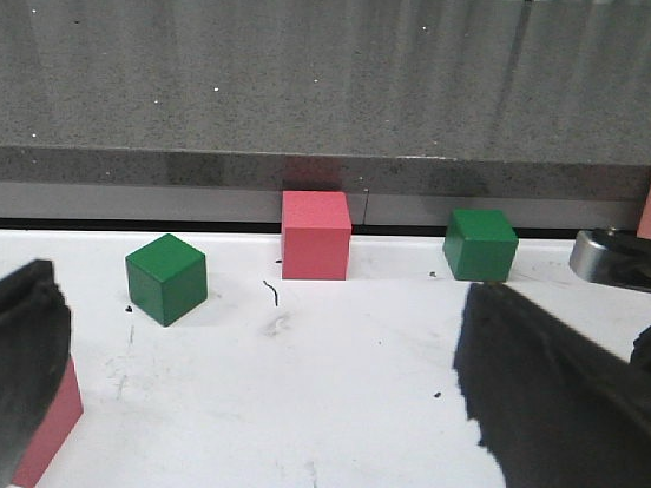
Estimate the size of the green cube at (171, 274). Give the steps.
Actual span ≈ 7.4 cm
Opposite edges: (132, 301), (202, 254)
Span in the image = sqrt((202 - 132)^2 + (301 - 254)^2) = 84 px
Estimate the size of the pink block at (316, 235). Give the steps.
Actual span ≈ 8.1 cm
Opposite edges: (316, 191), (316, 278)
Span in the image = 278 - 191 = 87 px
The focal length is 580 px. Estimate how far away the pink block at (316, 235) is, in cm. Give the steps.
Depth = focal length * actual span / span in the image = 580 * 8.1 / 87 = 54.0 cm
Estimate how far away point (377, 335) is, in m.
0.476
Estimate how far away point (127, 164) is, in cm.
54.8
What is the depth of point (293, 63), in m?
0.749
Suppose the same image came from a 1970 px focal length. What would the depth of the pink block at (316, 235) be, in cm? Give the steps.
Depth = focal length * actual span / span in the image = 1970 * 8.1 / 87 = 183.4 cm
